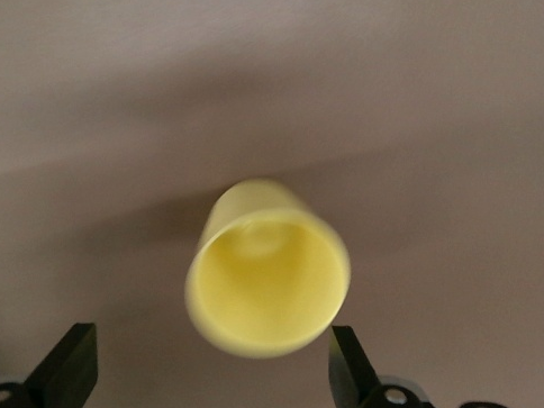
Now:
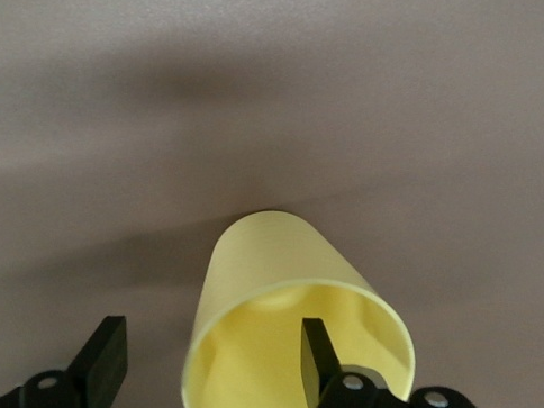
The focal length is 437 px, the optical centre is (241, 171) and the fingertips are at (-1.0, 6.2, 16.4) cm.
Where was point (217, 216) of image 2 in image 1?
[215, 185]
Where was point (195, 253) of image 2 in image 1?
[199, 215]
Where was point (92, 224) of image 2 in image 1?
[121, 197]
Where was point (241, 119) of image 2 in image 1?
[229, 115]
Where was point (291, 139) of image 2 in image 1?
[268, 127]
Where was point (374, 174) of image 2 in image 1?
[334, 149]
